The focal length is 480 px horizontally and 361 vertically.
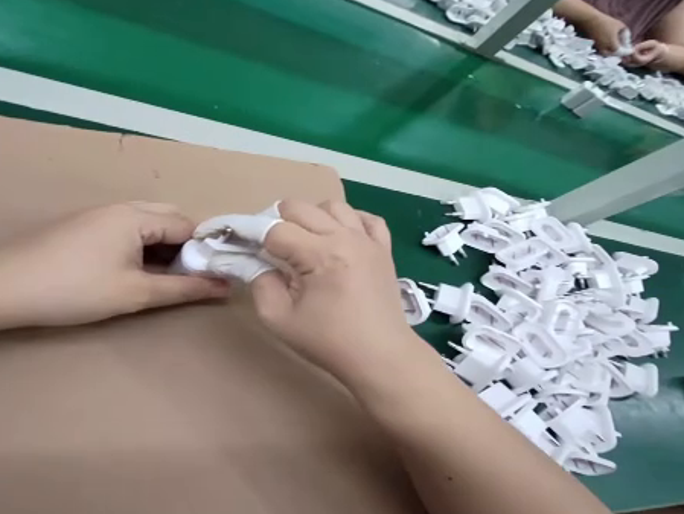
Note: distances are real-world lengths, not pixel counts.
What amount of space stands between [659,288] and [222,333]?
0.609m

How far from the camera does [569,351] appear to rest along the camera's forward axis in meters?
0.384

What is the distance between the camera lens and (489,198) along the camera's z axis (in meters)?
0.511

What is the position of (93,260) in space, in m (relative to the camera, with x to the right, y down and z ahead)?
(-0.119, 0.002, 0.216)

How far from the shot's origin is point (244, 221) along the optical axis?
24.3cm

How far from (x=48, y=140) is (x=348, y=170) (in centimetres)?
24.1

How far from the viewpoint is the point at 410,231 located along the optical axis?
17.47 inches

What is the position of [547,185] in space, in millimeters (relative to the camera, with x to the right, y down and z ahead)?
(267, -126, 652)

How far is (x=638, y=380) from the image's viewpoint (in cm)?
46.7

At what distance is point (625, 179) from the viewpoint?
0.510 m

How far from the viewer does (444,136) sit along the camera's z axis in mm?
587

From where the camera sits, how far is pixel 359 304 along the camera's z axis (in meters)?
0.234

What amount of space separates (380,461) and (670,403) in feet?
1.183

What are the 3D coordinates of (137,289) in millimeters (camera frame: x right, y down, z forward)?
(-105, 22, 235)

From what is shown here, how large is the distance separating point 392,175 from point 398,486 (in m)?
0.334

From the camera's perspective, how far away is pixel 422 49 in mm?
702
